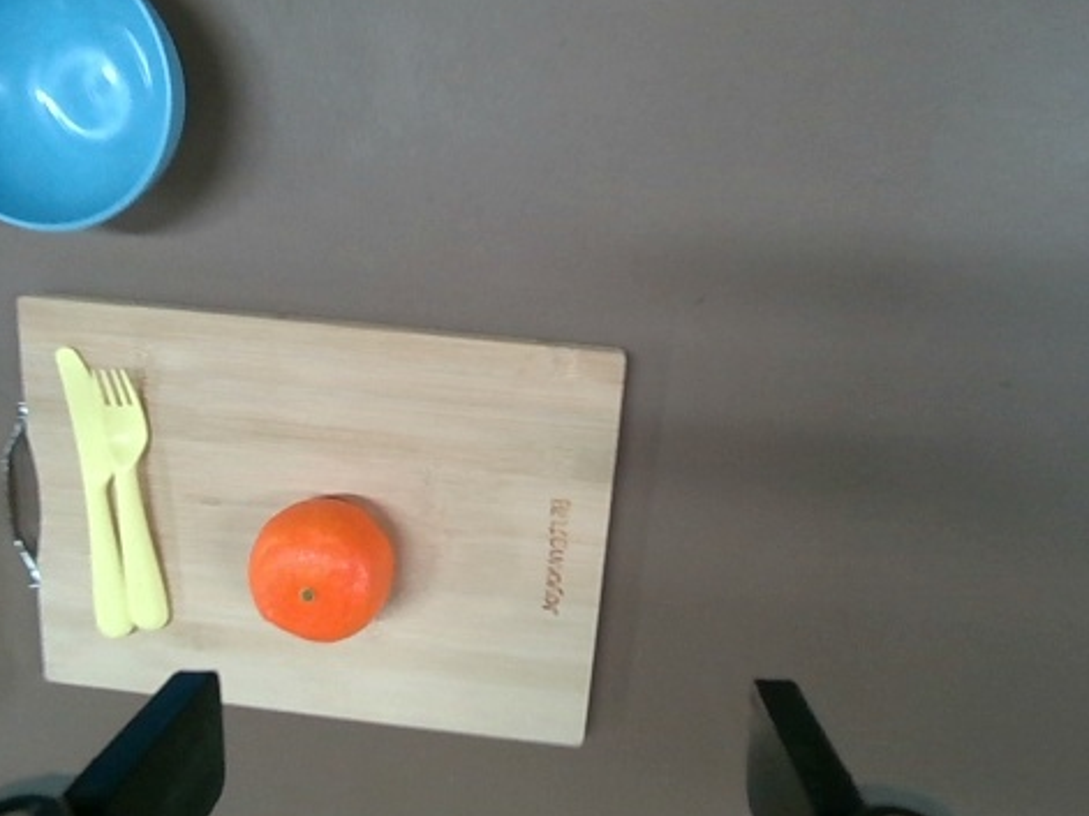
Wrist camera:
**Between the cutting board at (x=477, y=442) and the orange at (x=322, y=562), which is tinier in actual size?**
orange

**From the cutting board at (x=477, y=442), in which camera directions and by how much does the orange at (x=322, y=562) lie? Left/right, up/down, forward/back please. (in mm) No need to be exact.**
left 76, down 59 and back 35

